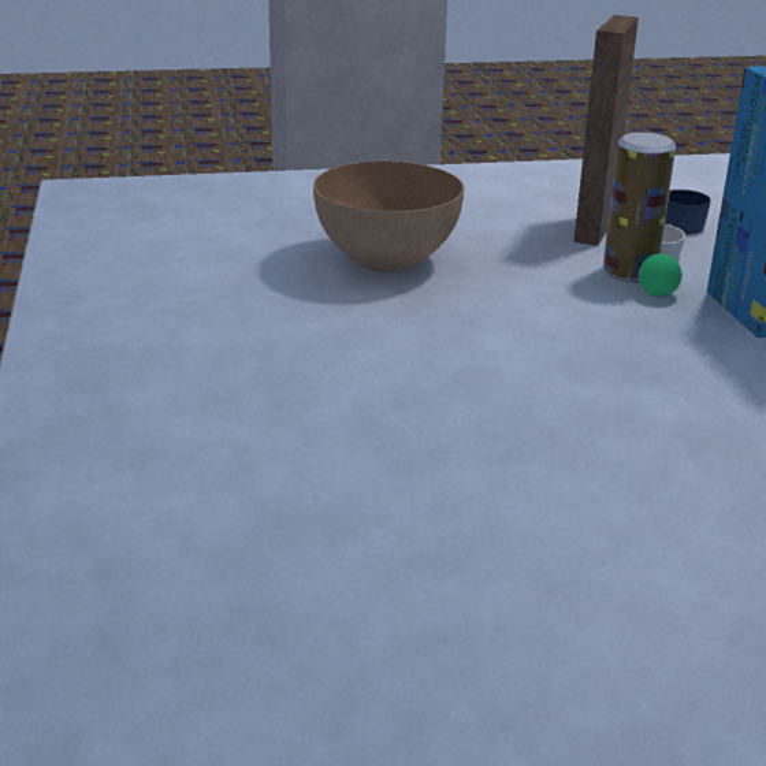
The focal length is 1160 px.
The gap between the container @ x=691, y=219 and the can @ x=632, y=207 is 10.0cm.
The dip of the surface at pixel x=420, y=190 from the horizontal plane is 75 deg.
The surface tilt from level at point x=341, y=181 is 83 deg.
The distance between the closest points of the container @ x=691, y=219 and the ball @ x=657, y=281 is 14.6cm.
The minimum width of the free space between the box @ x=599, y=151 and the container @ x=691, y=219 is 4.7cm.
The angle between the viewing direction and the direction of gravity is 61 deg.
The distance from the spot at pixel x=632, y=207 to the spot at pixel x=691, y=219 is 16.9cm.
